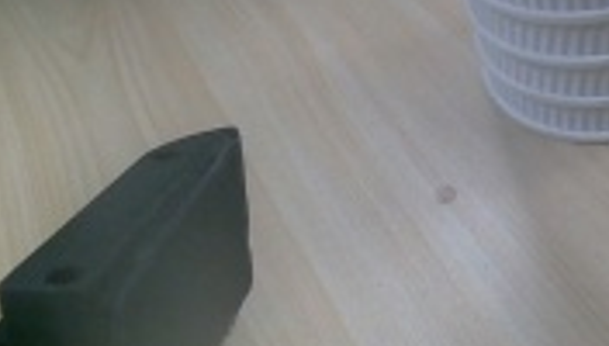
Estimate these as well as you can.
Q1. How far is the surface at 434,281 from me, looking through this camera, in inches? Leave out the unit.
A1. 7.7

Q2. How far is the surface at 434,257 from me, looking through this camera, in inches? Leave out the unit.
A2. 7.9

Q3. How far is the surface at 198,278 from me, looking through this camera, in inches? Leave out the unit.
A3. 3.5

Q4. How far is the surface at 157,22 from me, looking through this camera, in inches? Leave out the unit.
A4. 13.1

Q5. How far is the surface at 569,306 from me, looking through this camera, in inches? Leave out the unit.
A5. 6.9

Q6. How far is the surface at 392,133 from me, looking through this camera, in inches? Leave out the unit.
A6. 9.3

